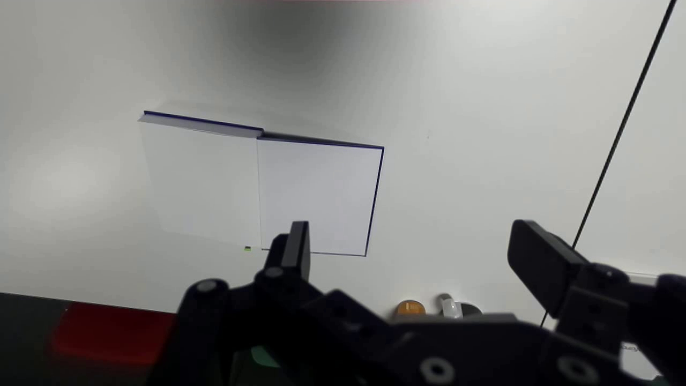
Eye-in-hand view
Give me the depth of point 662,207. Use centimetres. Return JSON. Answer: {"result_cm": 56}
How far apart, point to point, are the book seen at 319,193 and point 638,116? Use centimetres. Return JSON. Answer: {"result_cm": 48}
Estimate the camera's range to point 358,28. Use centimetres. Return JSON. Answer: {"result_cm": 50}
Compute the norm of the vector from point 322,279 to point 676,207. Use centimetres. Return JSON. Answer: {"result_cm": 60}
